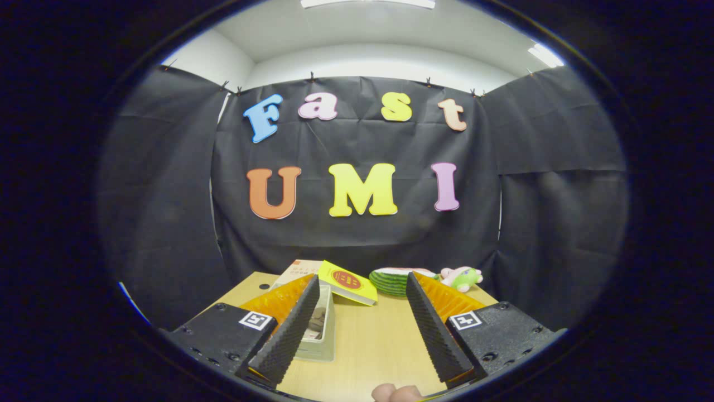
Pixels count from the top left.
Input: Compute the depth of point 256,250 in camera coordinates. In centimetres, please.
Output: Roughly 87.8 cm.
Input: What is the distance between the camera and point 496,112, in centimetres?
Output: The camera is 79.7 cm from point 496,112.
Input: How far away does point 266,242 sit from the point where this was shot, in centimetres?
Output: It's about 88.5 cm away.
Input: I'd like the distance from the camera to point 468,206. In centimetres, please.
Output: Close to 93.3 cm.
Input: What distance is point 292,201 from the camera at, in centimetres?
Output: Roughly 91.2 cm.
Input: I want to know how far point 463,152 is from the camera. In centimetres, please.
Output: Estimated at 92.2 cm.
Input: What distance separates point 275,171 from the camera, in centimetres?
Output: Estimated at 92.1 cm.
